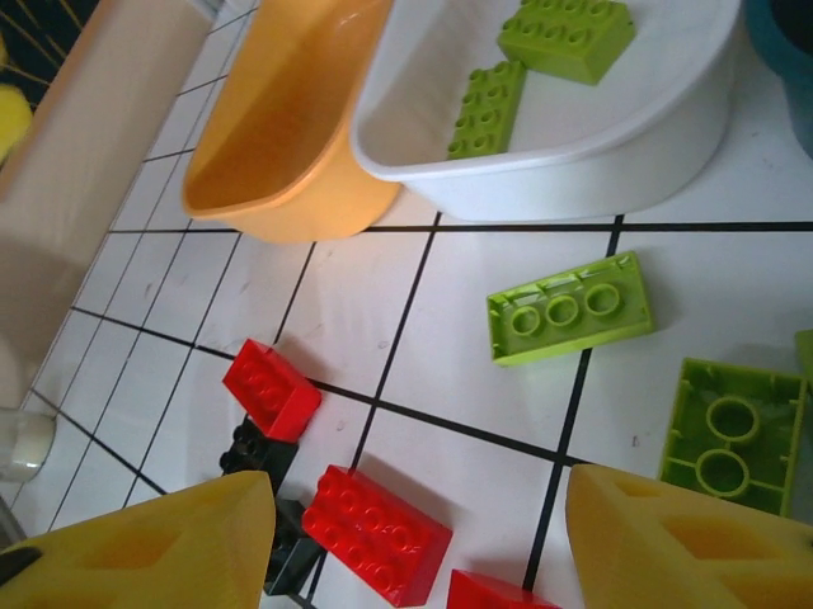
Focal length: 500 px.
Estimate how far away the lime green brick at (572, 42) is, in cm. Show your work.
Actual size ~ 6.6 cm
Edge pixels: (498, 42), (629, 42)
Size in the image = 629 - 498 = 131 px
Distance from the camera = focal length * actual size / size in the image = 500 * 6.6 / 131 = 25.2 cm
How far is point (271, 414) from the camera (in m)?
0.272
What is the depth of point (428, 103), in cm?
28.1
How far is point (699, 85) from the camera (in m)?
0.150
